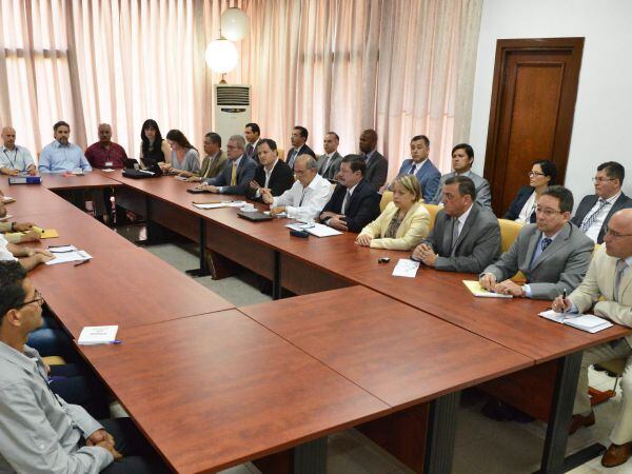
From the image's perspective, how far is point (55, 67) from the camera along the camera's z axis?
318 inches

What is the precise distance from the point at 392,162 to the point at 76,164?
413 cm

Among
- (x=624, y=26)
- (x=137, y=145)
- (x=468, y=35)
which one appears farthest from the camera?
(x=137, y=145)

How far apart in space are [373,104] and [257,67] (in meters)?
2.91

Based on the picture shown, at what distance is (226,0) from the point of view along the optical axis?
9.09m

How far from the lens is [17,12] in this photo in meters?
7.67

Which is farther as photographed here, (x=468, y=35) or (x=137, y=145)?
(x=137, y=145)

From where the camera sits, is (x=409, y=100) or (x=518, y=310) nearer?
(x=518, y=310)

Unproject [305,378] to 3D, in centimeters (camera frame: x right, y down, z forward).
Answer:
(-4, 53, 212)

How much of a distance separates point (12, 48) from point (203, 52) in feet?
8.89

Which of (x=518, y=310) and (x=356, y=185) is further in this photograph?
(x=356, y=185)

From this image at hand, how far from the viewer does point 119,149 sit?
8026 millimetres

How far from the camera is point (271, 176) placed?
6.03 metres

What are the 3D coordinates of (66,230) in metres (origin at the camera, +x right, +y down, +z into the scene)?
(-1.89, -0.05, 4.35)

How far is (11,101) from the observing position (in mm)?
7895

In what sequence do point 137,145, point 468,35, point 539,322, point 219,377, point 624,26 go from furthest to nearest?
point 137,145 → point 468,35 → point 624,26 → point 539,322 → point 219,377

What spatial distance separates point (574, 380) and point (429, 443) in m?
0.84

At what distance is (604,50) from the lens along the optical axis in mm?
4844

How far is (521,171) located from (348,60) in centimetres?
295

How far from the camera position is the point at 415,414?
232 centimetres

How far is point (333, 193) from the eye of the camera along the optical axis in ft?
16.6

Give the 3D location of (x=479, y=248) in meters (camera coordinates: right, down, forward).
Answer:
(1.05, 0.07, 3.63)

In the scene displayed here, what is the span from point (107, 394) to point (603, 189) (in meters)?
3.95
